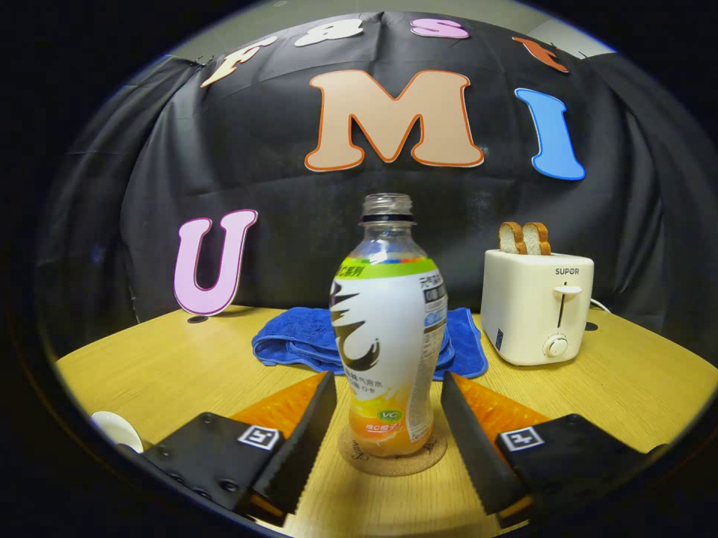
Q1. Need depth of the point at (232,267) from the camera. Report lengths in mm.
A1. Looks like 527 mm.

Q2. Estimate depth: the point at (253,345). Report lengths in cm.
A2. Somewhere near 32.7 cm.

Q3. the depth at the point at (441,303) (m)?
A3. Roughly 0.117 m from the viewpoint.

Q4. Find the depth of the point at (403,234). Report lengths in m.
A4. Maybe 0.122 m.

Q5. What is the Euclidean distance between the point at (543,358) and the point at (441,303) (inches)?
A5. approx 9.9 in

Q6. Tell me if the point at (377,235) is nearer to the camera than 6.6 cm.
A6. No

